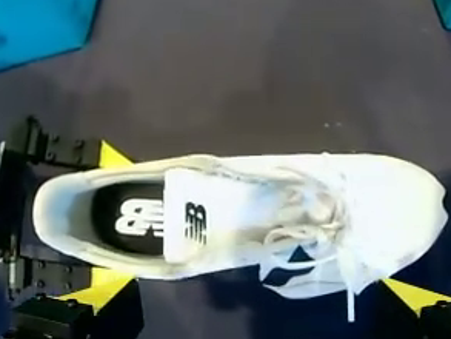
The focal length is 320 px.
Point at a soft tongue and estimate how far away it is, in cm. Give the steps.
Position in the image: (214, 213)
Edge pixels: (222, 176), (222, 250)
Span in the image = 250 − 176 = 74 px
Real span ≈ 3.9 cm
Distance = focal length × real span / span in the image = 320 × 3.9 / 74 = 16.9 cm
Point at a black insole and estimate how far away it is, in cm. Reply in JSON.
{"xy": [125, 210], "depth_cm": 23.1}
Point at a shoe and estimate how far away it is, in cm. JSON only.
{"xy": [327, 224], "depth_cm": 18.2}
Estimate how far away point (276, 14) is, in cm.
31.0
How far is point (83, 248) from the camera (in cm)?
17.8
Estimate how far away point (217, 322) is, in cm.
24.7
